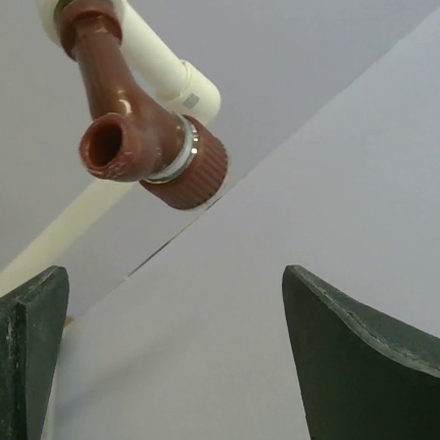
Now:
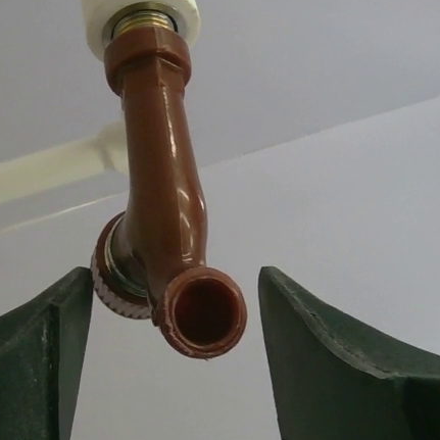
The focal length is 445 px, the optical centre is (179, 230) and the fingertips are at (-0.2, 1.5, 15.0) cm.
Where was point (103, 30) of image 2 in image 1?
[54, 19]
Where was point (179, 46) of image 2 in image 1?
[102, 8]
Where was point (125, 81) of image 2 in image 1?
[75, 47]
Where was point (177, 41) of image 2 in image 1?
[100, 5]
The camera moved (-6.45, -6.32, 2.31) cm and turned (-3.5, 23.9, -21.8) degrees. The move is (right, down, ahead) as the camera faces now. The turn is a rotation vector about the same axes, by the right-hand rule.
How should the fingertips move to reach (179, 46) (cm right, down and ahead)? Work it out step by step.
Match in image 1: (102, 8)
Lens distortion: small
With the camera's turn undone = (102, 8) rotated by (3.5, -23.9, 21.8) degrees = (0, -113)
Disparity in x = 0 − 179 = -179 px
Pixels from centre = 0 − 179 = -179 px
Depth = (focal length × move right − pixels from centre × move ahead) ÷ disparity = (445 × (-6.45) − (-179) × 2.31) ÷ (-179) = (-2870.25 − (-413.49)) ÷ (-179) = -2456.76 ÷ (-179) = 13.7 cm
Right of the camera = (x − centre x) × depth ÷ focal length = (179 − 179) × 13.7 ÷ 445 = 0.0 cm
Down from the camera = (y − centre y) × depth ÷ focal length = (46 − 230) × 13.7 ÷ 445 = -5.7 cm
Offset = (right, down, depth) − fingertips = (0.0, -5.7, 13.7) − (-0.2, 1.5, 15.0) = (0.2, -7.2, -1.3) cm
Between the fingers? no
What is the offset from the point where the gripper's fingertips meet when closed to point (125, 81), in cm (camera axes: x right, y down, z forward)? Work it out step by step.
Match in image 1: (75, 47)
Lens distortion: small
With the camera's turn undone = (75, 47) rotated by (3.5, -23.9, 21.8) degrees = (-51, -92)
Disparity in x = -51 − 125 = -176 px
Pixels from centre = -51 − 179 = -230 px
Depth = (focal length × move right − pixels from centre × move ahead) ÷ disparity = (445 × (-6.45) − (-230) × 2.31) ÷ (-176) = (-2870.25 − (-531.3)) ÷ (-176) = -2338.95 ÷ (-176) = 13.3 cm
Right of the camera = (x − centre x) × depth ÷ focal length = (125 − 179) × 13.3 ÷ 445 = -1.6 cm
Down from the camera = (y − centre y) × depth ÷ focal length = (81 − 230) × 13.3 ÷ 445 = -4.5 cm
Offset = (right, down, depth) − fingertips = (-1.6, -4.5, 13.3) − (-0.2, 1.5, 15.0) = (-1.4, -6.0, -1.7) cm
Between the fingers? no
